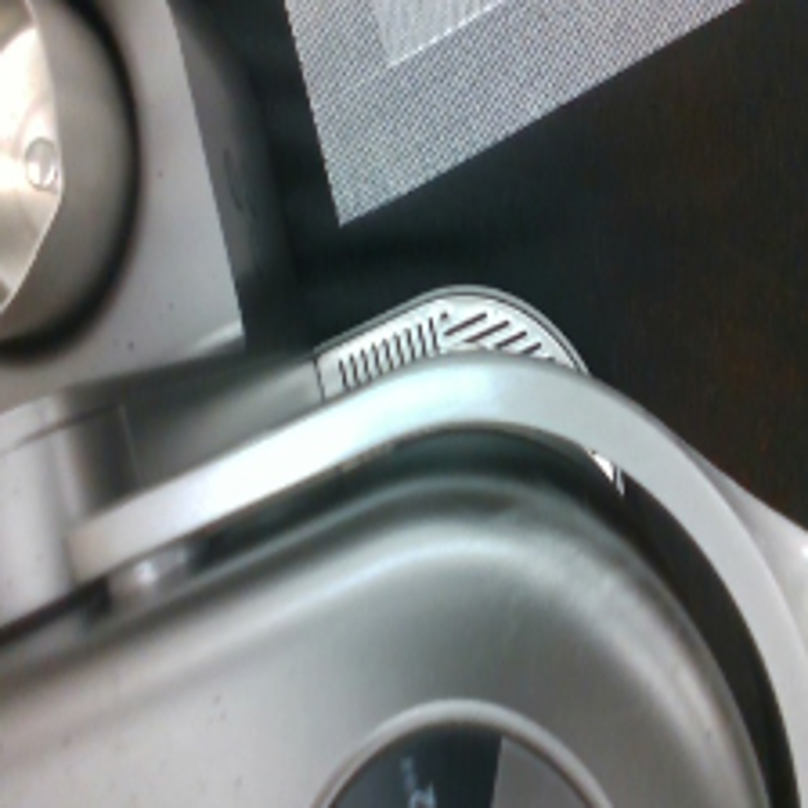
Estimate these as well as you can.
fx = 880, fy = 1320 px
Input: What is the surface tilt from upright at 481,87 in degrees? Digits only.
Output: 90
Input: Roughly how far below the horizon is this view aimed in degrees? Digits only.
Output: 85
